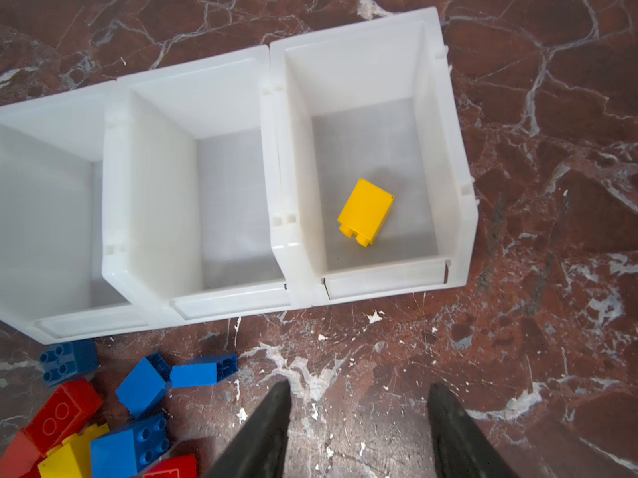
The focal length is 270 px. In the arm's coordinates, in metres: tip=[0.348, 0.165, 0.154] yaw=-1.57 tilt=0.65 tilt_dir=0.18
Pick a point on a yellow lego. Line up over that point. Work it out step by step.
Yellow lego: pixel (369, 203)
Where the gripper would land: (375, 331)
Gap right in the image ≈ -0.001 m
Gap up in the image ≈ 0.098 m
Image right, in the arm's axes = (cos(yaw), sin(yaw)) = (cos(-1.57), sin(-1.57)) = (0.001, -1.000)
Image up, in the arm's axes = (-sin(yaw), cos(yaw)) = (1.000, 0.001)
Move = gap right × image right + gap up × image up = -0.001 × (0.001, -1.000) + 0.098 × (1.000, 0.001) = (0.098, 0.001) m
New position = tip + move = (0.348, 0.165) + (0.098, 0.001) = (0.446, 0.166) m
Length of the move = √(0.098² + 0.001²) = 0.098 m
Lined up before the move (within 0.02 m)? 0.098 ≥ 0.02, so no
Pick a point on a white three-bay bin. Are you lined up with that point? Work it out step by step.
White three-bay bin: pixel (223, 151)
Where the gripper would land: (375, 331)
Gap right in the image ≈ -0.150 m
Gap up in the image ≈ 0.163 m
Image right, in the arm's axes = (cos(yaw), sin(yaw)) = (cos(-1.57), sin(-1.57)) = (0.001, -1.000)
Image up, in the arm's axes = (-sin(yaw), cos(yaw)) = (1.000, 0.001)
Move = gap right × image right + gap up × image up = -0.150 × (0.001, -1.000) + 0.163 × (1.000, 0.001) = (0.163, 0.150) m
New position = tip + move = (0.348, 0.165) + (0.163, 0.150) = (0.511, 0.315) m
Length of the move = √(0.163² + 0.150²) = 0.222 m
Lined up (within 0.02 m)? 0.222 ≥ 0.02, so no
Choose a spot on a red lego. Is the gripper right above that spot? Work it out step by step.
Red lego: pixel (74, 402)
Where the gripper would land: (375, 331)
Gap right in the image ≈ -0.261 m
Gap up in the image ≈ -0.057 m
Image right, in the arm's axes = (cos(yaw), sin(yaw)) = (cos(-1.57), sin(-1.57)) = (0.001, -1.000)
Image up, in the arm's axes = (-sin(yaw), cos(yaw)) = (1.000, 0.001)
Move = gap right × image right + gap up × image up = -0.261 × (0.001, -1.000) + (-0.057) × (1.000, 0.001) = (-0.057, 0.261) m
New position = tip + move = (0.348, 0.165) + (-0.057, 0.261) = (0.291, 0.426) m
Length of the move = √((-0.057)² + 0.261²) = 0.267 m
Lined up (within 0.02 m)? 0.267 ≥ 0.02, so no
